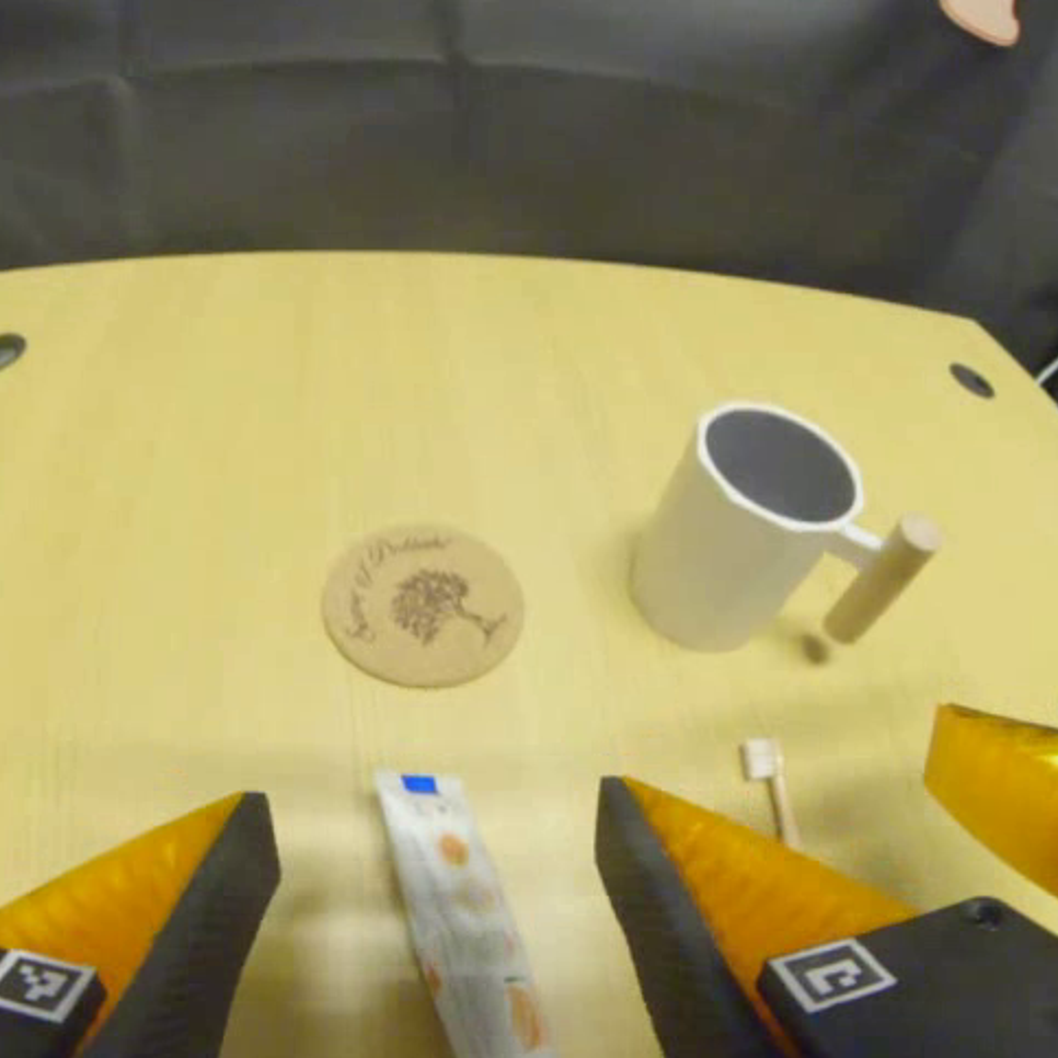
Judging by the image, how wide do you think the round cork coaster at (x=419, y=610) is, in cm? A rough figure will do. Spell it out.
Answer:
ten centimetres
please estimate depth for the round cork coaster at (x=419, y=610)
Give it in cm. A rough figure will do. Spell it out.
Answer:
thirty-four centimetres
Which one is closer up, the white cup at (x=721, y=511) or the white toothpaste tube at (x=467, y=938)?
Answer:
the white toothpaste tube
